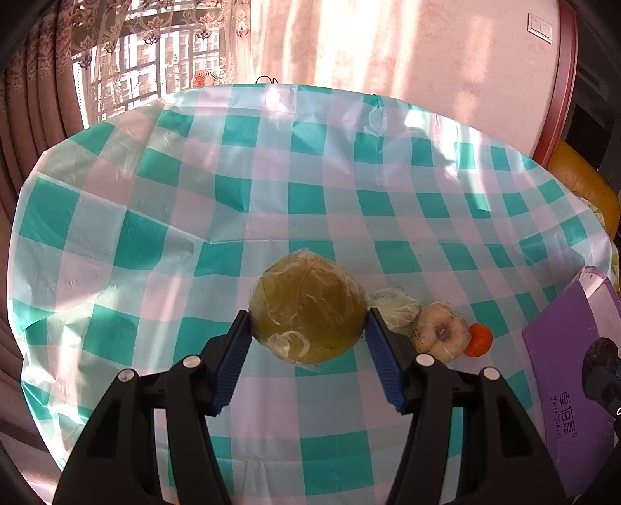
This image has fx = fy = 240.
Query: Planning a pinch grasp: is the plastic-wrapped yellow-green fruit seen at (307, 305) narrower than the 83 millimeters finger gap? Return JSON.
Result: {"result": true}
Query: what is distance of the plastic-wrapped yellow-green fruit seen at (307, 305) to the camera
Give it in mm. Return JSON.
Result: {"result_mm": 102}
